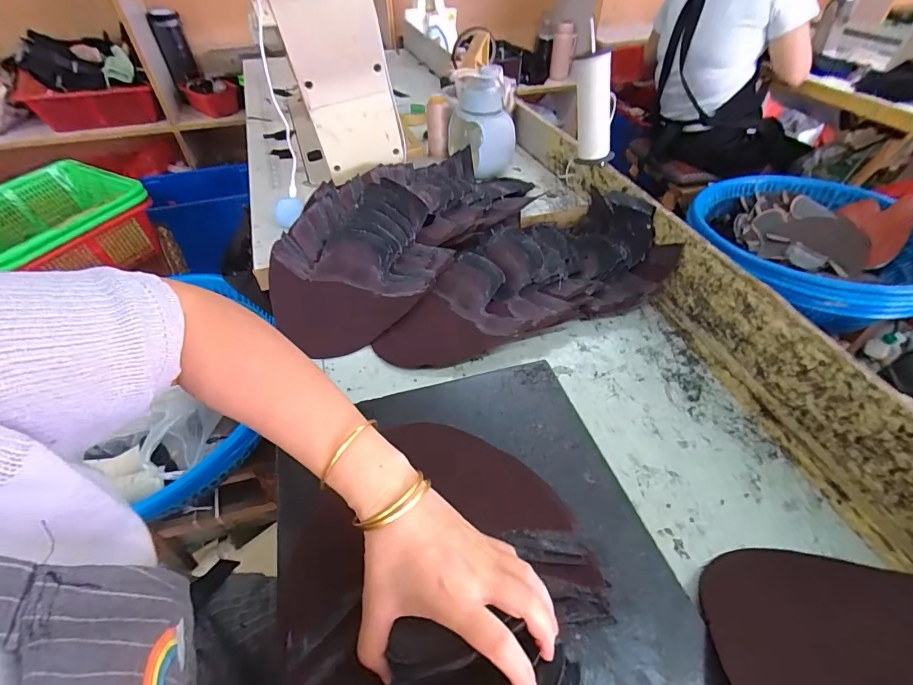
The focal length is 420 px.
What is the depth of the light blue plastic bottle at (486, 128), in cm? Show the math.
Edges: (483, 67), (482, 178)
Actual size ≈ 20.0 cm
Size in the image = √((483 - 482)² + (178 - 67)²) = 111 px
Depth = focal length × actual size / size in the image = 420 × 20.0 / 111 = 75.7 cm
